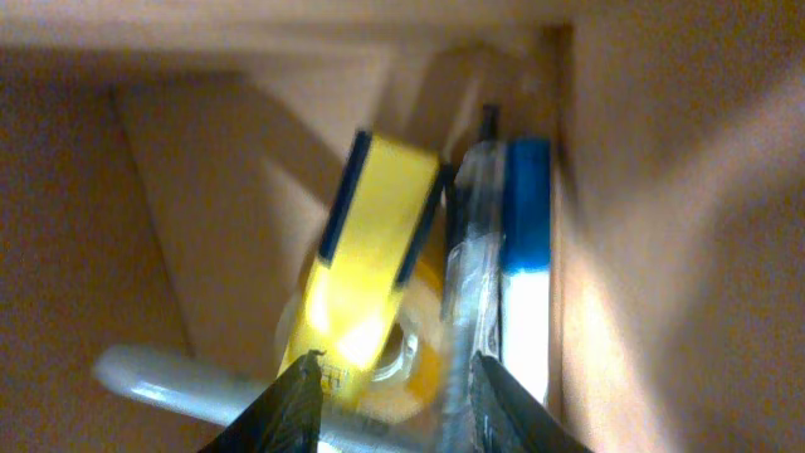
1. how much to nudge the hand left or right for the blue cap located at (526, 189)
In millimetres, please. Reply in plain English.
My estimate is 35 millimeters right.
2. For a straight-on approach to the yellow highlighter located at (390, 190), what lateral and vertical repositioning does the gripper need first in millimetres? Reply in plain English.
I'd say 2 millimeters left and 40 millimeters up.
3. How far does the hand have to reach forward to get level with the blue cap located at (526, 189) in millimetres? Reply in plain English.
Looks like 35 millimeters.
4. how far do I still have to push forward to be even with the yellow highlighter located at (390, 190)
In millimetres, please. Reply in plain English.
16 millimeters forward.
